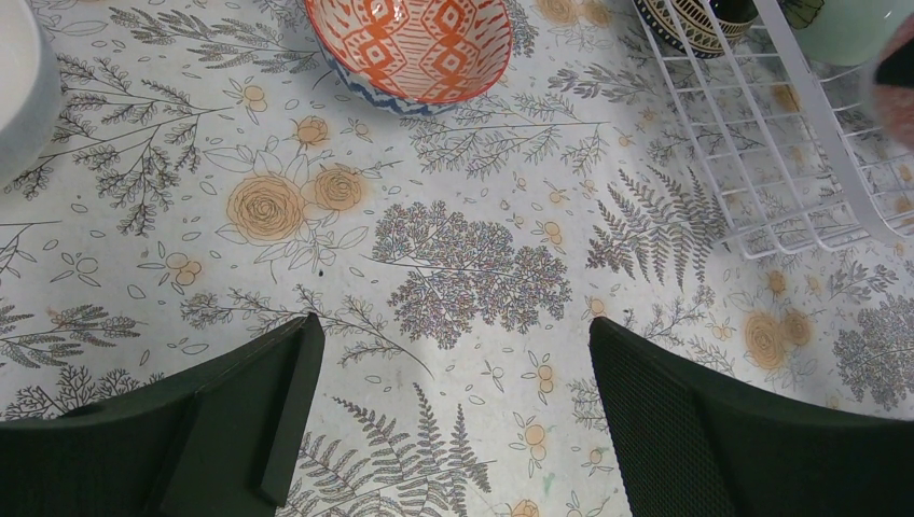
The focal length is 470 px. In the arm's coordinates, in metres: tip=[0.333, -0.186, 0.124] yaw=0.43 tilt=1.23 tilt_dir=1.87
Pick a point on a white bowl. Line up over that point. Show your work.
White bowl: pixel (29, 75)
Spot straight below the gripper: (380, 361)
Offset right in the image ~ -0.152 m
Offset up in the image ~ 0.092 m
Image right, in the arm's axes = (cos(yaw), sin(yaw)) = (cos(0.43), sin(0.43)) = (0.909, 0.417)
Image up, in the arm's axes = (-sin(yaw), cos(yaw)) = (-0.417, 0.909)
Move = offset right * image right + offset up * image up = -0.152 * (0.909, 0.417) + 0.092 * (-0.417, 0.909) = (-0.177, 0.020) m
New position = tip + move = (0.333, -0.186) + (-0.177, 0.020) = (0.156, -0.166) m
Length of the move = sqrt((-0.177)**2 + 0.020**2) = 0.178 m
Lined up to begin with (within 0.02 m)? 0.178 >= 0.02, so no
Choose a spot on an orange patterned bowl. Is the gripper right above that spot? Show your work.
Orange patterned bowl: pixel (417, 53)
Spot straight below the gripper: (380, 361)
Offset right in the image ~ 0.009 m
Offset up in the image ~ 0.197 m
Image right, in the arm's axes = (cos(yaw), sin(yaw)) = (cos(0.43), sin(0.43)) = (0.909, 0.417)
Image up, in the arm's axes = (-sin(yaw), cos(yaw)) = (-0.417, 0.909)
Move = offset right * image right + offset up * image up = 0.009 * (0.909, 0.417) + 0.197 * (-0.417, 0.909) = (-0.074, 0.183) m
New position = tip + move = (0.333, -0.186) + (-0.074, 0.183) = (0.259, -0.003) m
Length of the move = sqrt((-0.074)**2 + 0.183**2) = 0.197 m
Lined up (within 0.02 m)? 0.197 >= 0.02, so no
